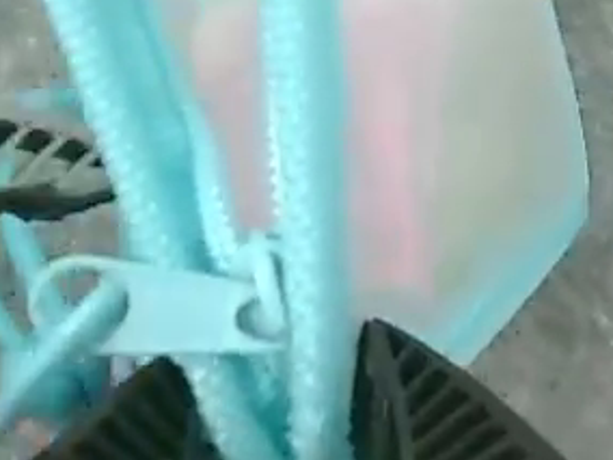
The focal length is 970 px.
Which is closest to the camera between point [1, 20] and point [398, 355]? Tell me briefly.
Point [398, 355] is in front.
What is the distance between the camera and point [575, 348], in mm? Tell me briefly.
That's 283mm.
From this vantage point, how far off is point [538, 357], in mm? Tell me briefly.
Roughly 282mm from the viewpoint.
